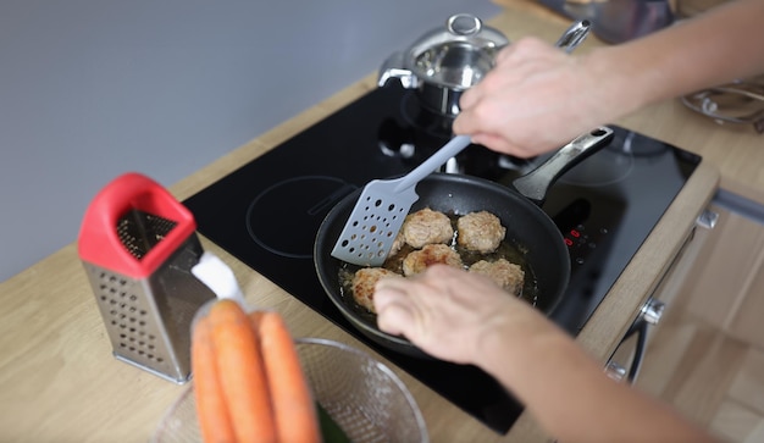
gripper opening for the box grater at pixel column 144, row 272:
10 cm
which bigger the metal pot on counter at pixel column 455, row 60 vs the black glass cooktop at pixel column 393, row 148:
The black glass cooktop
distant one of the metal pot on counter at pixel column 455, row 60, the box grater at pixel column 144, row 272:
The metal pot on counter
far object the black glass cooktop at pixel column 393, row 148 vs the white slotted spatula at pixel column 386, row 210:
The black glass cooktop
